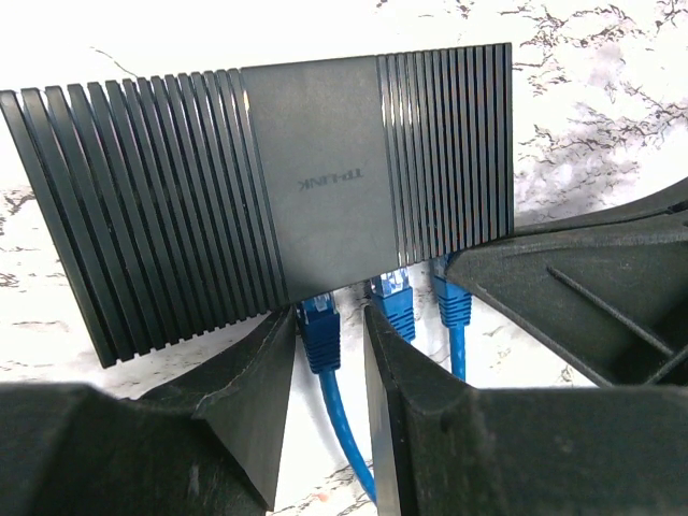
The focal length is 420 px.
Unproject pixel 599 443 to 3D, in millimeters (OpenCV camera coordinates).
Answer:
(19, 14, 31)

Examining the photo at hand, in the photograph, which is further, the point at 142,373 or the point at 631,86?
the point at 631,86

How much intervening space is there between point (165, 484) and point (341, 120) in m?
0.096

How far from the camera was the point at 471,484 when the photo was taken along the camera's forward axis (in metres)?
0.032

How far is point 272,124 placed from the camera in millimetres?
109

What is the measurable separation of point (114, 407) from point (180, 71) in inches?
4.25

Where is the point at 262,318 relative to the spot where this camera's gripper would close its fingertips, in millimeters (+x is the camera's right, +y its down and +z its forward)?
(-23, 1, -2)

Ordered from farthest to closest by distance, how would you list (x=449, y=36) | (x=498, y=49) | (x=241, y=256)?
(x=449, y=36), (x=498, y=49), (x=241, y=256)

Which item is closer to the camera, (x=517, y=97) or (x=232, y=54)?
(x=232, y=54)

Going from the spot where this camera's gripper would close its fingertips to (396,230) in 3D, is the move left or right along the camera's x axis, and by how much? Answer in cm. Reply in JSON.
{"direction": "right", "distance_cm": 2.2}

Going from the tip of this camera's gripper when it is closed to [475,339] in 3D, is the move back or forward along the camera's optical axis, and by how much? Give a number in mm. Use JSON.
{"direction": "forward", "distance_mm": 51}

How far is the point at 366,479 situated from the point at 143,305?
11.9 centimetres

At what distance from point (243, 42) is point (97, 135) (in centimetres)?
5.5

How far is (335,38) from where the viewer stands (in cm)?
13.6

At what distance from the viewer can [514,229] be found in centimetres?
16.2

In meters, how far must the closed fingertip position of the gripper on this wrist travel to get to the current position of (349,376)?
0.037

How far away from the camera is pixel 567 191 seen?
0.669ft

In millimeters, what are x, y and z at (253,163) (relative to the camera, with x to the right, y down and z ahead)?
(-24, -26, 109)

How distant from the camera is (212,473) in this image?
0.060m

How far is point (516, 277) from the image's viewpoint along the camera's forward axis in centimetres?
15.5

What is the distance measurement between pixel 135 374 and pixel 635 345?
0.174 metres

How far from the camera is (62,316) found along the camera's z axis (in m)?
0.120

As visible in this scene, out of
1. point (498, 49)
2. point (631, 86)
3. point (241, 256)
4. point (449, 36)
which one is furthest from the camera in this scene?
point (631, 86)

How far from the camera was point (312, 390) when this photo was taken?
0.542 feet

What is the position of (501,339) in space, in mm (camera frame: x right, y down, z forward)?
(77, 38, 208)

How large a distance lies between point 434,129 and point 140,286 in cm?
9.6

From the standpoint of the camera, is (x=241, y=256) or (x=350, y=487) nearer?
(x=241, y=256)
